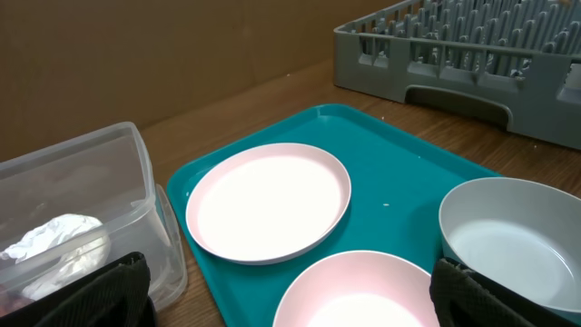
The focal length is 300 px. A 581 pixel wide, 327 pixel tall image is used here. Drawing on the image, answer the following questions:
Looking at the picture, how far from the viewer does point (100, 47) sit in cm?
48.4

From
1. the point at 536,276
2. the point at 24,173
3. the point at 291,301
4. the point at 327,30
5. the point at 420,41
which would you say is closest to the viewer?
the point at 291,301

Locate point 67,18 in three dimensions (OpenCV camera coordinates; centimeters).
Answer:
(-34.3, -22.4, 44.7)

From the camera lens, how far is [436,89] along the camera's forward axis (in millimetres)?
441

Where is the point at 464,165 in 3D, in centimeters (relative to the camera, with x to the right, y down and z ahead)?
(19.9, 0.1, 33.6)

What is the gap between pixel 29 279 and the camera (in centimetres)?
19.1

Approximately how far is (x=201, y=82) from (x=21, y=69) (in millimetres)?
277

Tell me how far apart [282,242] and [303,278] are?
0.283 feet

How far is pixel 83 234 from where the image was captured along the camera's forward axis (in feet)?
0.655

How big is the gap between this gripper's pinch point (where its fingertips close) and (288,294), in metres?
0.119

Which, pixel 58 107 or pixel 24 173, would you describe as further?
pixel 58 107

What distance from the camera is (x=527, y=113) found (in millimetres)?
367

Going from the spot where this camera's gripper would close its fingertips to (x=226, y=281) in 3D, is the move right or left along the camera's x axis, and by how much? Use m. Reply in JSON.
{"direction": "left", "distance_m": 0.059}

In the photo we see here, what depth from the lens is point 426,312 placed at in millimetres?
202

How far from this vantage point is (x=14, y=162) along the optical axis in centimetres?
30.8

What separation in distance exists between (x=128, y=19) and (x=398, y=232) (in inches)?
20.65

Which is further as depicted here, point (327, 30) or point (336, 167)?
point (327, 30)

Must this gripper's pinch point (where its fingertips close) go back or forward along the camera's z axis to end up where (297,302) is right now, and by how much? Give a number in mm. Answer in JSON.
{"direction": "forward", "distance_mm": 110}

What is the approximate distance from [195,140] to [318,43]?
38.8 centimetres

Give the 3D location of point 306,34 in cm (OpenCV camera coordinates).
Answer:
(3.5, -29.8, 67.1)

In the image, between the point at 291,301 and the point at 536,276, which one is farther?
the point at 536,276

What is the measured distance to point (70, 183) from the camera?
34.2cm

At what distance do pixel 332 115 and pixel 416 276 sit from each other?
32.6cm

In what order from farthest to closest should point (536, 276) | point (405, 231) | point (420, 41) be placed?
point (420, 41) > point (405, 231) > point (536, 276)

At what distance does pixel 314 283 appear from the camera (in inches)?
8.53

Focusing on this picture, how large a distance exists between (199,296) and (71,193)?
0.709ft

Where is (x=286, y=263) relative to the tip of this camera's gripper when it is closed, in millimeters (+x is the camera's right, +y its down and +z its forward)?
(-4, 60, 183)
